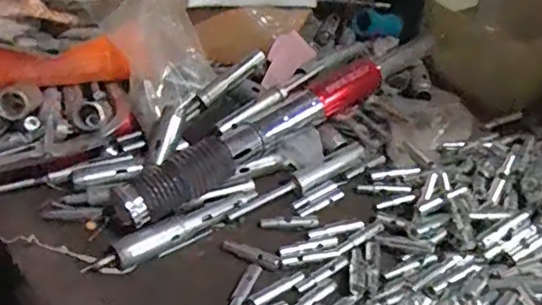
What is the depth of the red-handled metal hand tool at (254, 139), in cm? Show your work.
Opposite edges: (115, 216), (378, 66)
Real size across the view ≈ 28.7 cm
Size in the image = √((378 − 115)² + (216 − 66)²) = 303 px
Focal length ≈ 570 px
Distance = focal length × real size / size in the image = 570 × 28.7 / 303 = 54.0 cm
